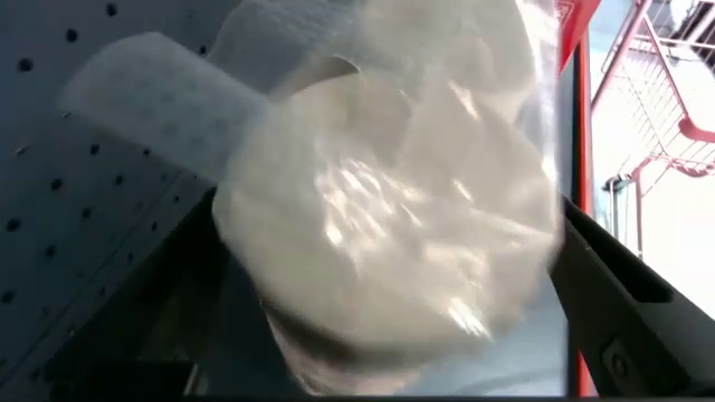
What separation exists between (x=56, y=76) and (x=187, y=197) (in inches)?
4.87

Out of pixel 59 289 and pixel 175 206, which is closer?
pixel 59 289

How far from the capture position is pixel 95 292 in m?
0.231

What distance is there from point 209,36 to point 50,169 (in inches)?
5.35

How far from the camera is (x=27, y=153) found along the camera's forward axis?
0.171 metres

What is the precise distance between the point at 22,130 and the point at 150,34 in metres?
0.087

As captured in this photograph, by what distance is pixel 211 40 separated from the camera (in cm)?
26.2

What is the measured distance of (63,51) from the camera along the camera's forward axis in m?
0.175

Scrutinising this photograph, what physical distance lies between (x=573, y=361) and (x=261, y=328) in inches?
8.29

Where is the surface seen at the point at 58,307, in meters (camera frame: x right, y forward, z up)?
(-0.167, 0.207, -0.055)

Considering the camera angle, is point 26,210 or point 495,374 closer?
point 26,210

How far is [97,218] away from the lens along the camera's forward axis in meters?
0.217

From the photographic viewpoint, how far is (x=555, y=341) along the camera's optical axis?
0.247 m

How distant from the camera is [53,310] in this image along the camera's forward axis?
205 mm

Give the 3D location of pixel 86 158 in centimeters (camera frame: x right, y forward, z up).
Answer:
(-14.6, 20.0, 2.8)

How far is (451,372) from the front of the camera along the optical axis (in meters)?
0.238

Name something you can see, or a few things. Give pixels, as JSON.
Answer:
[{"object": "pink-red wire cart", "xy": [670, 101]}]

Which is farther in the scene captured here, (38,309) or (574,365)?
(574,365)
